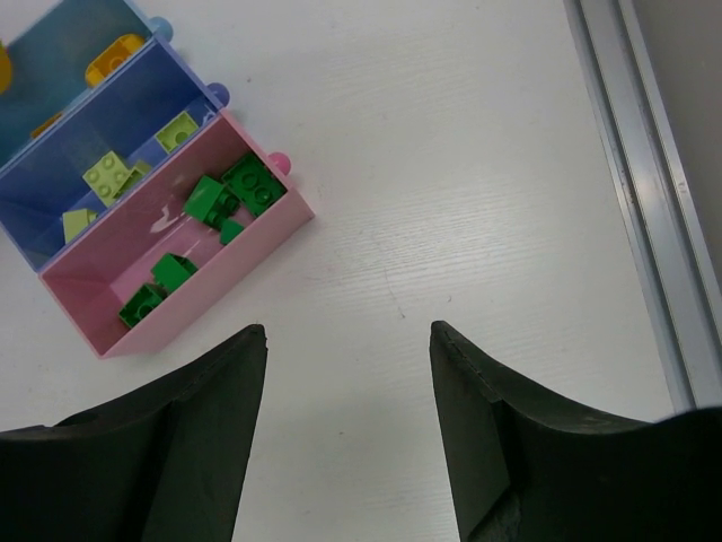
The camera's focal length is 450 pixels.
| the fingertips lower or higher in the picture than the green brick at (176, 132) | Lower |
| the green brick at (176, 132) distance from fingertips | 10.7 inches |
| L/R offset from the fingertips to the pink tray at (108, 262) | Left 7.3 inches |
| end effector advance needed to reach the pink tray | 5.6 inches |
